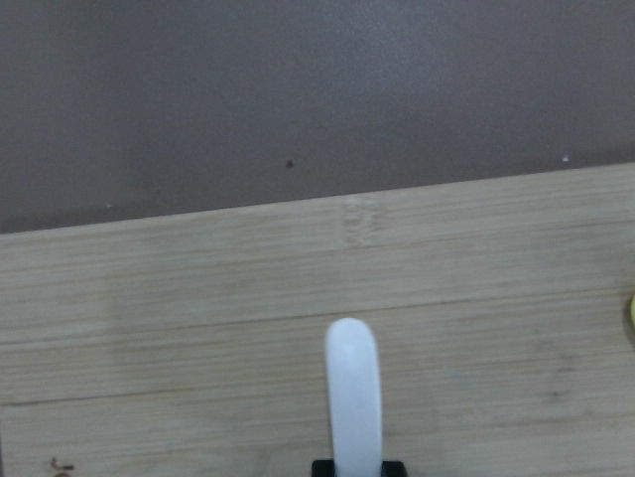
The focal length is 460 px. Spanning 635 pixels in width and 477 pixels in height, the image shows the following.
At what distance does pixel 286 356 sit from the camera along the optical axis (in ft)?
0.546

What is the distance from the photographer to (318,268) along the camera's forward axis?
16.6 centimetres

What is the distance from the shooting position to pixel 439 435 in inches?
6.42

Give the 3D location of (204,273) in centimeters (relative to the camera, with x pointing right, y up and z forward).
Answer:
(-4.2, -1.3, 16.9)

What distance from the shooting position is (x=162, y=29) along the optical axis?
0.187 meters

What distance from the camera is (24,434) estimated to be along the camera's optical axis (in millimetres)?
171

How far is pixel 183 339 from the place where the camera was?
0.169 metres

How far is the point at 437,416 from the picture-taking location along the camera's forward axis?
0.163 m

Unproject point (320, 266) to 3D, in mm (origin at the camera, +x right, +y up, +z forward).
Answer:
(1, -11, 166)

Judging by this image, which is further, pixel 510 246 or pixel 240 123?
pixel 240 123

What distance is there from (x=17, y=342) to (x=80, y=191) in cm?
6.3

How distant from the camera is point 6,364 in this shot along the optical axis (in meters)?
0.172

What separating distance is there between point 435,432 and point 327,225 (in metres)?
0.083

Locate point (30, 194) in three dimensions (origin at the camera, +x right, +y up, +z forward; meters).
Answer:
(-0.119, 0.018, 0.189)

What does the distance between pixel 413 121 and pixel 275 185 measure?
0.060 meters

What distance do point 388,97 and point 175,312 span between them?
0.382 feet

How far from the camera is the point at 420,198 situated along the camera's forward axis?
16.5cm

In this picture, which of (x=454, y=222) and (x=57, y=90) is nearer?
(x=454, y=222)

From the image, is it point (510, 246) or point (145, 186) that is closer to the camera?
point (510, 246)

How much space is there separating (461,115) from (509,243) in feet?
0.178

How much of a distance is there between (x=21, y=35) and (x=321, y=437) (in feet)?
0.661
